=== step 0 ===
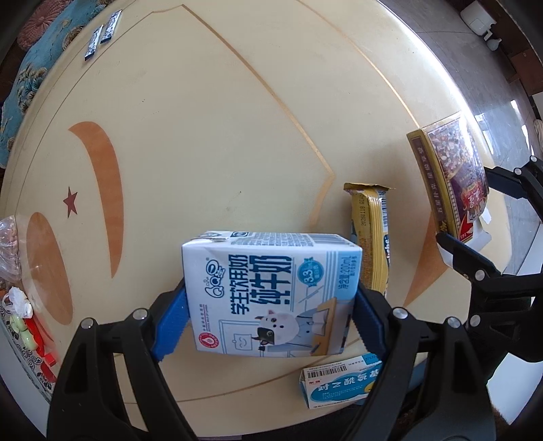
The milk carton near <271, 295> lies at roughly 8.6 cm from the camera.
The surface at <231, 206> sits 14.9 cm from the camera.
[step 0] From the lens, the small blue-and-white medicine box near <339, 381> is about 13.5 cm away.
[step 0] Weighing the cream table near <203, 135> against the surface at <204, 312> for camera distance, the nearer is the surface at <204, 312>.
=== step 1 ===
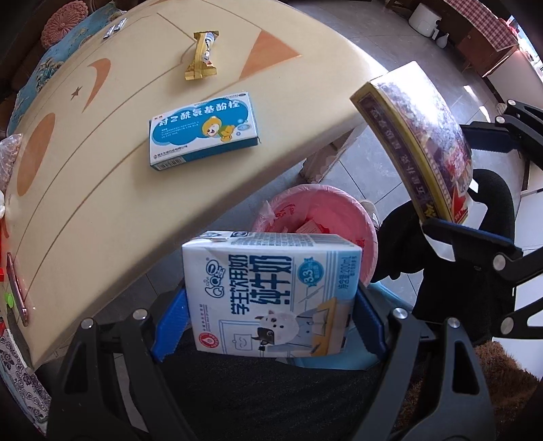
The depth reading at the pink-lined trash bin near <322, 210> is 48.3 cm.
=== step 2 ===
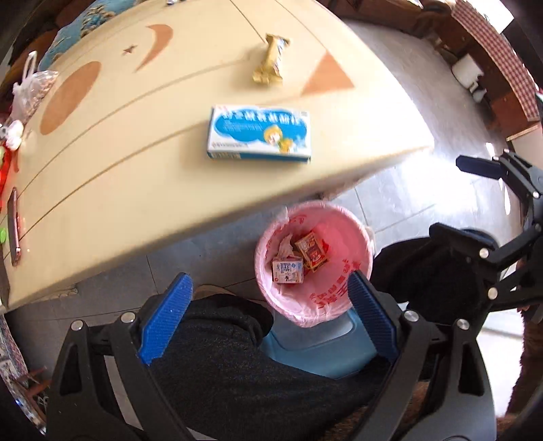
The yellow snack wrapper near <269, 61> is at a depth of 21.6 cm.
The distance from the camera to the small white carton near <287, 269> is 56.1 cm.
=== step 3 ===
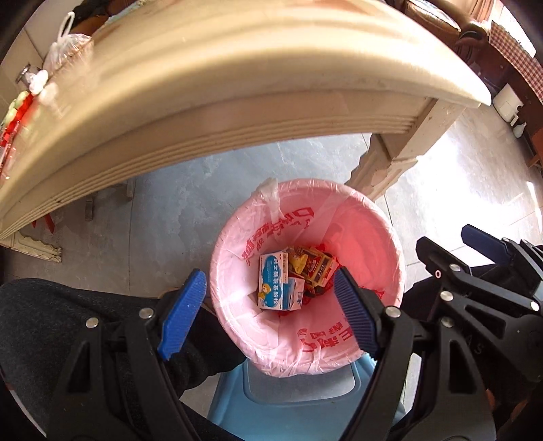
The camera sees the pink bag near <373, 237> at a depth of 28.1 cm.
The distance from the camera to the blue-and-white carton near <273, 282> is 37.8 cm.
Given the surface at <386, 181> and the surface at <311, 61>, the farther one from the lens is the surface at <386, 181>.
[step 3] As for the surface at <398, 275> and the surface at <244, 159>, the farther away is the surface at <244, 159>.
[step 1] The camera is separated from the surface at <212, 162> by 19.2 cm.
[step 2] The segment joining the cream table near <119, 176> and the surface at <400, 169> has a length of 92.4 cm.
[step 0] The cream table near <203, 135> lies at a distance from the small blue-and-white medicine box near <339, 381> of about 23.7 cm.
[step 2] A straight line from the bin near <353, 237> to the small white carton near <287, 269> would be 20.4 cm long.
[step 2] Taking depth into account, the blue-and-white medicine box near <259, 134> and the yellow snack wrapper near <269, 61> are 11.8 cm apart.
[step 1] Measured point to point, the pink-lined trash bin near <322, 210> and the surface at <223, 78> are 36.2 cm apart.
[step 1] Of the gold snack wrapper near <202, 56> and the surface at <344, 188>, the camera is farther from the surface at <344, 188>.
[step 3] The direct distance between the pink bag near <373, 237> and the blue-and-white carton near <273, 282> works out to 19.8 cm.
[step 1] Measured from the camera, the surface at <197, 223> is 20.3 cm away.
